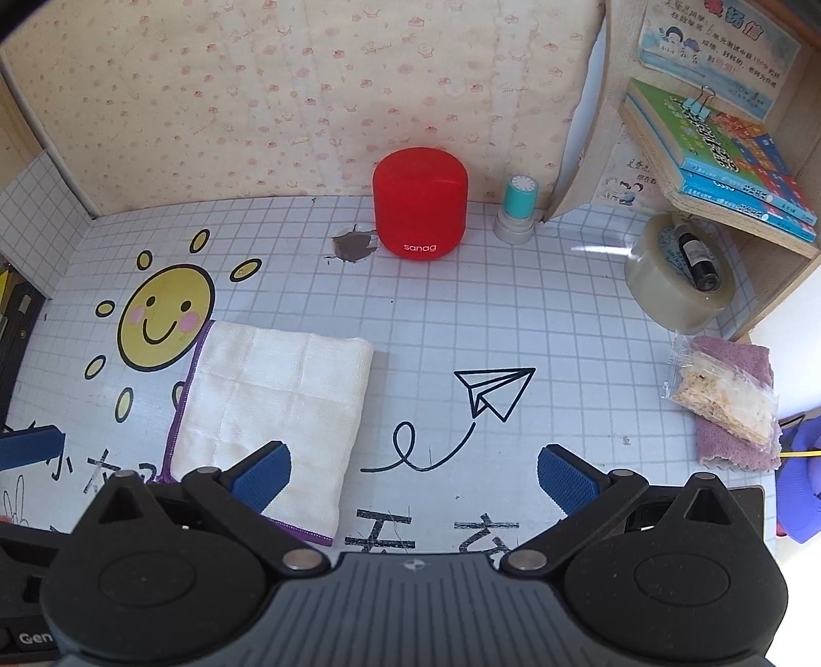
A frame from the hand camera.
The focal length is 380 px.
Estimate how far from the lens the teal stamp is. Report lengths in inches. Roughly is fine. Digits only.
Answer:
12
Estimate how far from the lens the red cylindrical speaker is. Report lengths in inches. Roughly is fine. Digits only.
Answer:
11
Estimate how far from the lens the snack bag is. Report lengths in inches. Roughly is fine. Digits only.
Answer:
9
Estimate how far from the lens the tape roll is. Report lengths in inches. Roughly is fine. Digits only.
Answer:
10
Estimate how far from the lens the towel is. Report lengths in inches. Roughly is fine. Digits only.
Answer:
10
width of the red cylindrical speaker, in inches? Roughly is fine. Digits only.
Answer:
3
